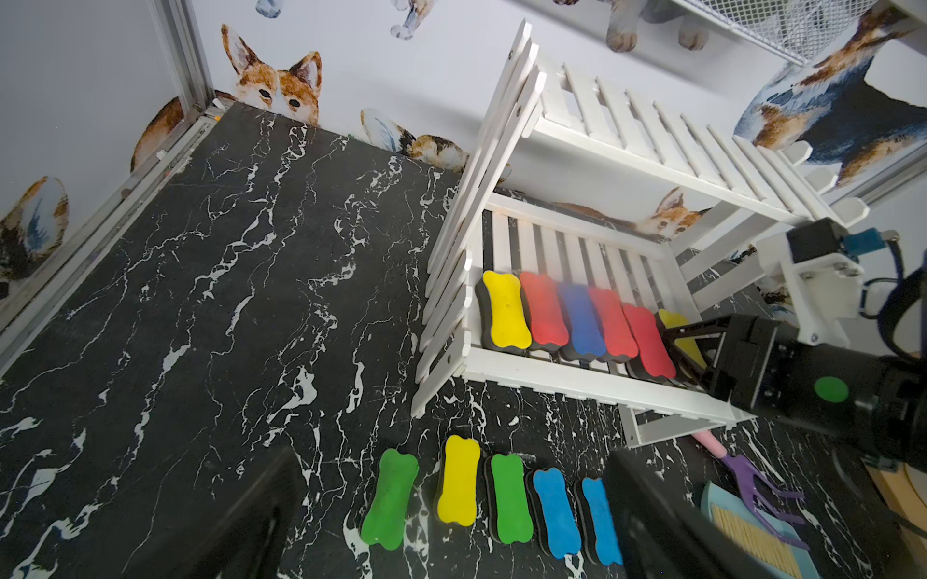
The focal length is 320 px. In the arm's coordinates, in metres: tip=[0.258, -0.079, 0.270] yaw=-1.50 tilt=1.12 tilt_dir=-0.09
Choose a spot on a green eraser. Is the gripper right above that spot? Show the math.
Green eraser: pixel (384, 521)
Going straight down, the gripper lands at: (361, 513)
Gap right in the image ≈ 0.019 m
Gap up in the image ≈ -0.006 m
Image right, in the arm's axes = (cos(yaw), sin(yaw)) = (cos(-1.50), sin(-1.50)) = (0.071, -0.997)
Image up, in the arm's axes = (-sin(yaw), cos(yaw)) = (0.997, 0.071)
Move = gap right × image right + gap up × image up = 0.019 × (0.071, -0.997) + (-0.006) × (0.997, 0.071) = (-0.005, -0.019) m
Target = tip + move = (0.258, -0.079) + (-0.005, -0.019) = (0.253, -0.098) m
Distance to move = √((-0.005)² + (-0.019)²) = 0.01965 m
Lined up (within 0.02 m)? 0.01965 < 0.02, so yes
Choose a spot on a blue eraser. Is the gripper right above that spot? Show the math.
Blue eraser: pixel (584, 348)
Going straight down, the gripper lands at: (361, 513)
Gap right in the image ≈ 0.156 m
Gap up in the image ≈ 0.107 m
Image right, in the arm's axes = (cos(yaw), sin(yaw)) = (cos(-1.50), sin(-1.50)) = (0.071, -0.997)
Image up, in the arm's axes = (-sin(yaw), cos(yaw)) = (0.997, 0.071)
Move = gap right × image right + gap up × image up = 0.156 × (0.071, -0.997) + 0.107 × (0.997, 0.071) = (0.118, -0.148) m
Target = tip + move = (0.258, -0.079) + (0.118, -0.148) = (0.376, -0.227) m
Distance to move = √(0.118² + (-0.148)²) = 0.189 m
Lined up (within 0.02 m)? 0.189 ≥ 0.02, so no
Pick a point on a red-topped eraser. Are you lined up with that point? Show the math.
Red-topped eraser: pixel (616, 332)
Going straight down, the gripper lands at: (361, 513)
Gap right in the image ≈ 0.197 m
Gap up in the image ≈ 0.127 m
Image right, in the arm's axes = (cos(yaw), sin(yaw)) = (cos(-1.50), sin(-1.50)) = (0.071, -0.997)
Image up, in the arm's axes = (-sin(yaw), cos(yaw)) = (0.997, 0.071)
Move = gap right × image right + gap up × image up = 0.197 × (0.071, -0.997) + 0.127 × (0.997, 0.071) = (0.141, -0.187) m
Target = tip + move = (0.258, -0.079) + (0.141, -0.187) = (0.399, -0.266) m
Distance to move = √(0.141² + (-0.187)²) = 0.234 m
Lined up (within 0.02 m)? 0.234 ≥ 0.02, so no
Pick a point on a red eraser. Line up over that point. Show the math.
Red eraser: pixel (654, 365)
Going straight down, the gripper lands at: (361, 513)
Gap right in the image ≈ 0.231 m
Gap up in the image ≈ 0.103 m
Image right, in the arm's axes = (cos(yaw), sin(yaw)) = (cos(-1.50), sin(-1.50)) = (0.071, -0.997)
Image up, in the arm's axes = (-sin(yaw), cos(yaw)) = (0.997, 0.071)
Move = gap right × image right + gap up × image up = 0.231 × (0.071, -0.997) + 0.103 × (0.997, 0.071) = (0.119, -0.223) m
Target = tip + move = (0.258, -0.079) + (0.119, -0.223) = (0.377, -0.302) m
Distance to move = √(0.119² + (-0.223)²) = 0.253 m
Already lined up (within 0.02 m)? 0.253 ≥ 0.02, so no
